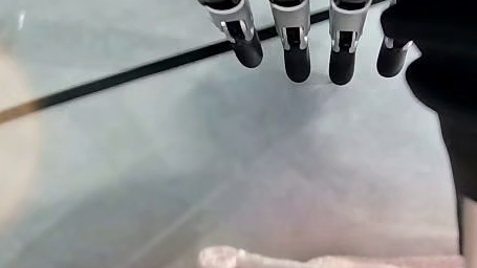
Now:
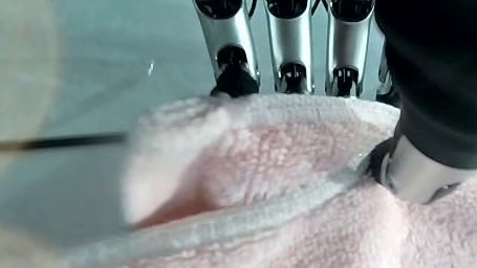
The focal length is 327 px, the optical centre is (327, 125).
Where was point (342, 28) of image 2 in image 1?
on the gripper
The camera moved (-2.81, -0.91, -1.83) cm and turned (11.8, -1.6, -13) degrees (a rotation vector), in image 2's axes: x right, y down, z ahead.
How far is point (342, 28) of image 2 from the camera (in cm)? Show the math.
Match in image 1: it moves with the camera, so can't triangulate
Depth ≈ 12.4 cm
